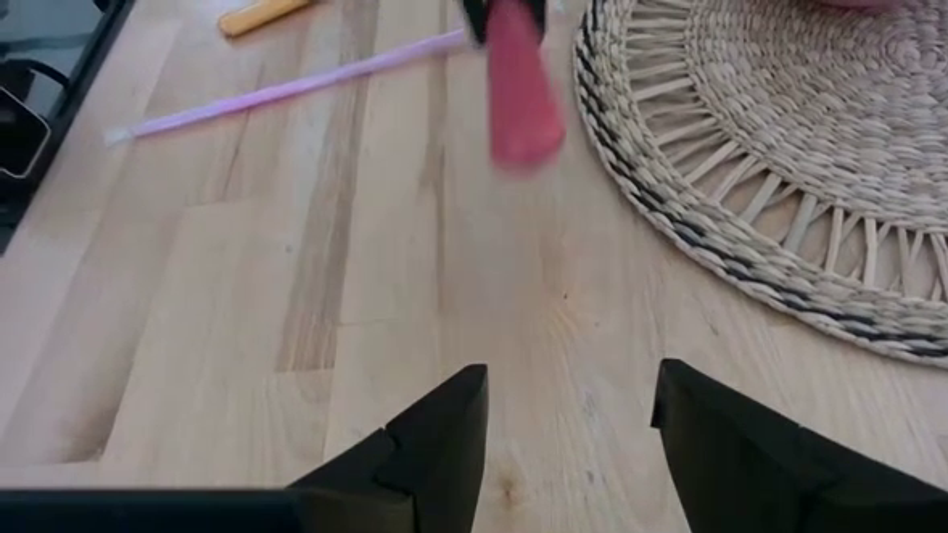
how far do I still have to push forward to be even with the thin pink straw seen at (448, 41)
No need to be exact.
27cm
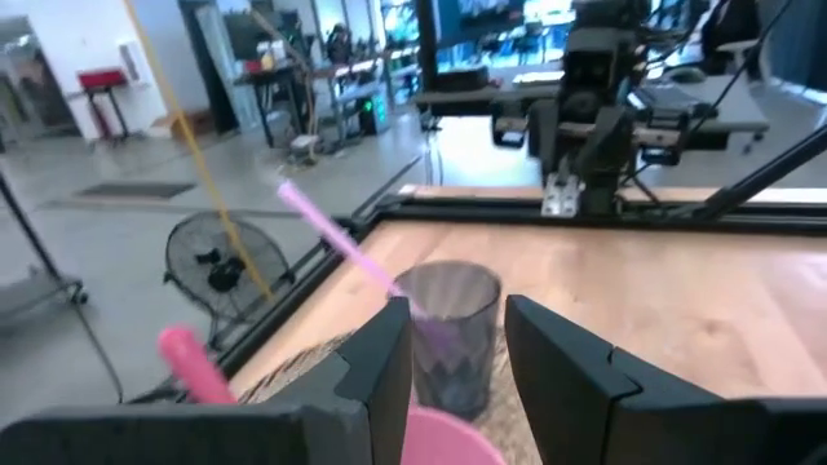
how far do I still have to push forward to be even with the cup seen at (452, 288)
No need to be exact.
23cm
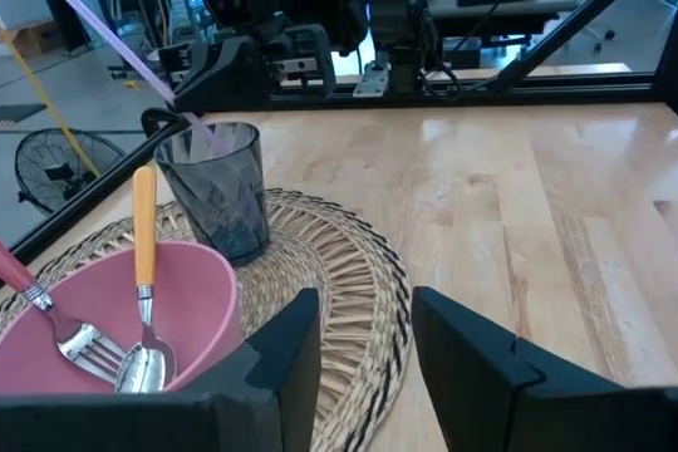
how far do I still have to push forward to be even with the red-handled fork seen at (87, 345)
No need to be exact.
14cm
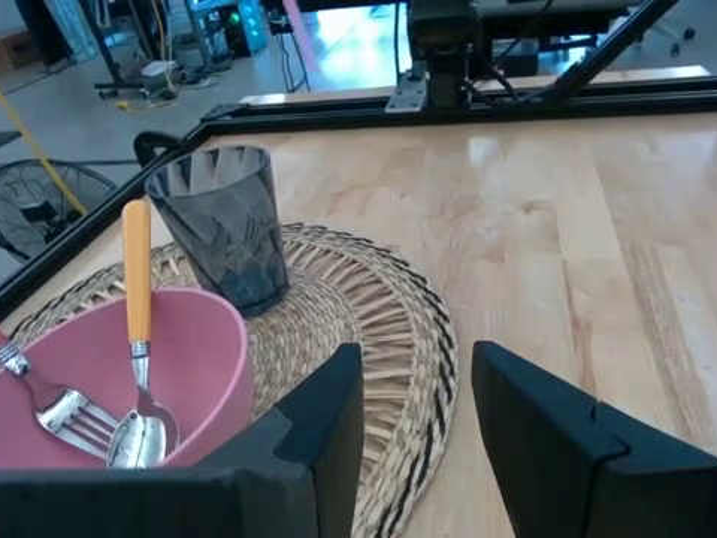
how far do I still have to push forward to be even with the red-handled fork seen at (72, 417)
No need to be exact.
14cm
